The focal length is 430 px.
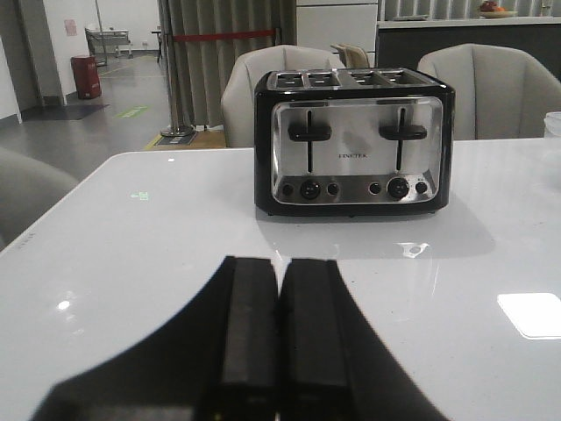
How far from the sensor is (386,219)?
59.2 cm

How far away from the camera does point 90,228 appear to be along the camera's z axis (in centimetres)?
59.3

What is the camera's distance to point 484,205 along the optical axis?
0.626 metres

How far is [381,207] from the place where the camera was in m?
0.573

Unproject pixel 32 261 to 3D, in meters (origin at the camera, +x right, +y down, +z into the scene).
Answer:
(-0.295, 0.084, 0.515)

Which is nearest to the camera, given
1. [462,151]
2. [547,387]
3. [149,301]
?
[547,387]

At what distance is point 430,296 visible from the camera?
42.8 cm

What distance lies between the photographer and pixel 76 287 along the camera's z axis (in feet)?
1.515

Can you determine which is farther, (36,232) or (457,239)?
(36,232)

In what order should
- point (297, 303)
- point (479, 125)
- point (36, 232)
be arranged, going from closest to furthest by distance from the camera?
1. point (297, 303)
2. point (36, 232)
3. point (479, 125)

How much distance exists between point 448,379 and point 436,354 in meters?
0.025

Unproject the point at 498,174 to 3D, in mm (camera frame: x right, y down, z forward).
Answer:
(370, -27, 737)

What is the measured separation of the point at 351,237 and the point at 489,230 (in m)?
0.178

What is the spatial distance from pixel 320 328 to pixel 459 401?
11.34 inches

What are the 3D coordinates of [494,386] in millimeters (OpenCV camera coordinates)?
(161, 147, 326)

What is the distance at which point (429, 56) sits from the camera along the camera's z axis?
53.69 inches

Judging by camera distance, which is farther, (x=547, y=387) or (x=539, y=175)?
(x=539, y=175)

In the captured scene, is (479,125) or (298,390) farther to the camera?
(479,125)

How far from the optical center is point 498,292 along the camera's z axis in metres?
0.431

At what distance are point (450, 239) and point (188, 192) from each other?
0.404 metres

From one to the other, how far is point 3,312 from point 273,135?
1.138 ft

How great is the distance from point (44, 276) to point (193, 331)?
18.83 inches

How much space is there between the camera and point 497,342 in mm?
368
